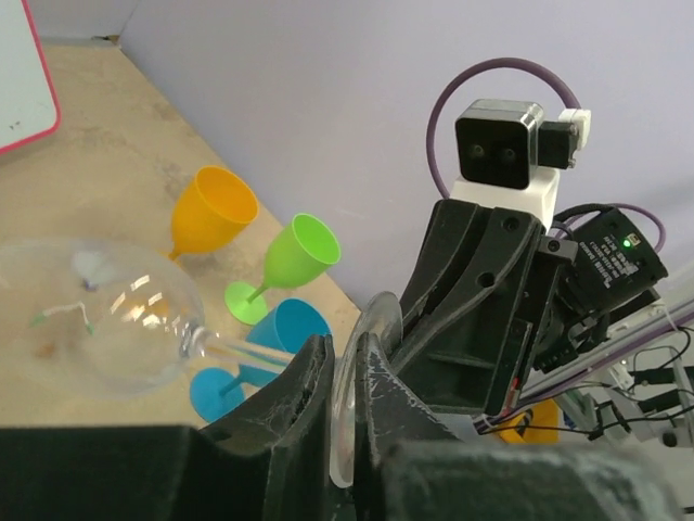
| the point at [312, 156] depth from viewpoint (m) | 0.868 |
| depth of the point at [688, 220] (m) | 0.740 |
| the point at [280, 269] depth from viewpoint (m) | 0.624 |
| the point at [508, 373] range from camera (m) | 0.223 |
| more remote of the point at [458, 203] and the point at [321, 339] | point at [458, 203] |
